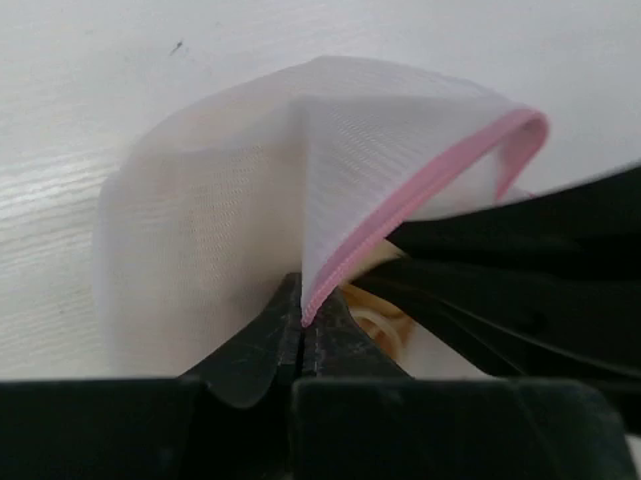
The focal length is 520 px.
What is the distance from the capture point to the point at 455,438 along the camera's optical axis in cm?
3.2

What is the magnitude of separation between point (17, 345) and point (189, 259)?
86 mm

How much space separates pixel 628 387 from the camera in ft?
0.424

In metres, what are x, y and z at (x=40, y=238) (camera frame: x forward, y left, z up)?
(0.242, 0.130, 0.001)

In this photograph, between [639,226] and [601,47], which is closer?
[639,226]

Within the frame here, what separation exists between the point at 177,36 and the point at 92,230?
103 mm

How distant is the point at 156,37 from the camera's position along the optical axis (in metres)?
0.251

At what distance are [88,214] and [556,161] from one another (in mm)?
271

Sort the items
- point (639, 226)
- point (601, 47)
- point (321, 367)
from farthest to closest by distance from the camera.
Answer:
point (601, 47), point (639, 226), point (321, 367)

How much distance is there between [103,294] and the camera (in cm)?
25.2

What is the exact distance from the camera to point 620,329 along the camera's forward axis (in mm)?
119

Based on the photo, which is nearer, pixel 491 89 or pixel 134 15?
pixel 134 15

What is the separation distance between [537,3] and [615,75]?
0.239 ft

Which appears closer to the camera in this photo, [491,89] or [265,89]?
[265,89]

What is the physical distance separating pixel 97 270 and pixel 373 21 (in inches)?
7.60

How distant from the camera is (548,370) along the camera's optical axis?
0.524 ft

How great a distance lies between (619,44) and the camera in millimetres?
330

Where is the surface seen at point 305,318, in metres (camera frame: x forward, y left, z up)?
(0.107, 0.003, -0.016)

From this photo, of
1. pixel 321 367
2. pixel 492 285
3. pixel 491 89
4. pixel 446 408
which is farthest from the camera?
pixel 491 89

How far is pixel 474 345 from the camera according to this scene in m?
0.189

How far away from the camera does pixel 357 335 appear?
0.319 feet

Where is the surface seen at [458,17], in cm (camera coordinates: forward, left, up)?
(29.6, -8.0, 12.9)

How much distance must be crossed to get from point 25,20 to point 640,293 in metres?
0.263
